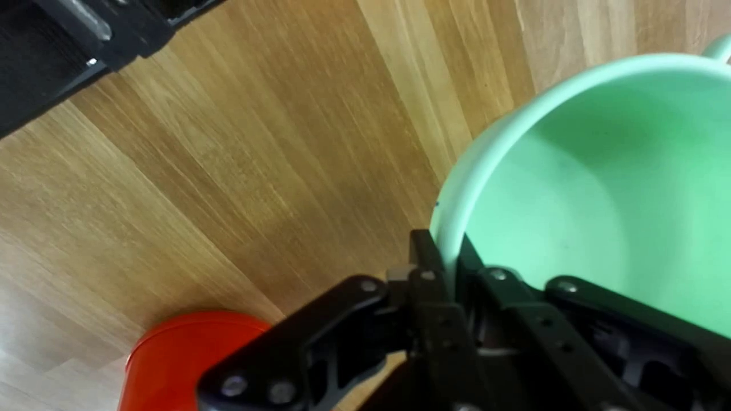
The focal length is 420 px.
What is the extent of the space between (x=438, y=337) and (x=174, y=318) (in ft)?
0.79

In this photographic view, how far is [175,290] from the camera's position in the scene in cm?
27.5

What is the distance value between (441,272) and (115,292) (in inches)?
9.10

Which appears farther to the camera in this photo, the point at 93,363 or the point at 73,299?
the point at 93,363

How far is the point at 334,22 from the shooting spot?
199 millimetres

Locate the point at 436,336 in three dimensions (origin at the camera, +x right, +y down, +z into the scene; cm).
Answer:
(1.6, 2.8, 9.2)

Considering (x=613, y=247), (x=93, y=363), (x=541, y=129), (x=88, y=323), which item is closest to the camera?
(x=541, y=129)

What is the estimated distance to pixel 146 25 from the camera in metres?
0.15

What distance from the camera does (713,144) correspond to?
0.17 metres

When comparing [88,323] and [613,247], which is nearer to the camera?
[613,247]

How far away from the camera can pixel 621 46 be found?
23.0 cm

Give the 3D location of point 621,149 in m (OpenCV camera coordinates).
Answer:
(0.116, -0.026, 0.189)

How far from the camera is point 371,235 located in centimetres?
27.7

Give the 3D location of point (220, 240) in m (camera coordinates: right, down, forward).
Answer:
(-0.089, 0.020, 0.259)

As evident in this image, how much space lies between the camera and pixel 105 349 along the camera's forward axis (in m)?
0.29

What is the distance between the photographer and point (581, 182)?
201 millimetres

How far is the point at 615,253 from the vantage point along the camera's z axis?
0.21 meters

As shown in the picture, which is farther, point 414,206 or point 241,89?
point 414,206

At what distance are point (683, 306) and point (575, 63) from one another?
13.6cm

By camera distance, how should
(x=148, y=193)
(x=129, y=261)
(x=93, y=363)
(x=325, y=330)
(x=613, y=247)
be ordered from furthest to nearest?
1. (x=93, y=363)
2. (x=129, y=261)
3. (x=148, y=193)
4. (x=613, y=247)
5. (x=325, y=330)

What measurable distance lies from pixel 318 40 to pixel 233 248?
0.14 metres

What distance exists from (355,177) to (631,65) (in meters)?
0.15

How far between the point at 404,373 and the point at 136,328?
0.863 feet
